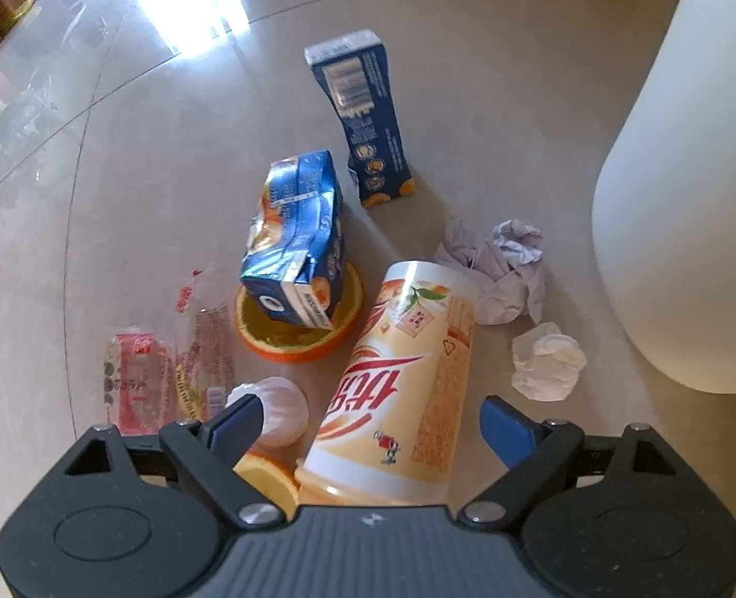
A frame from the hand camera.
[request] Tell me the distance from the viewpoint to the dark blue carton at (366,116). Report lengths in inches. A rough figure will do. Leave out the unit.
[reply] 9
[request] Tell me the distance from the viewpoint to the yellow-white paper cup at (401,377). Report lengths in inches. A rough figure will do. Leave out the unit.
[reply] 7
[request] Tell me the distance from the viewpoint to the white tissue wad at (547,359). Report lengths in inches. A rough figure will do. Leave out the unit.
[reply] 9
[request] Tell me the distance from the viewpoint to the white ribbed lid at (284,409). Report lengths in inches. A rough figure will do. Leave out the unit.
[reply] 10
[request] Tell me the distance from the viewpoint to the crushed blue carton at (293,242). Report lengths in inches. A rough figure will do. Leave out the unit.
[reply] 9
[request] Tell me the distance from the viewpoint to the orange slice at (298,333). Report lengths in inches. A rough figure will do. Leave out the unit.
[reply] 10
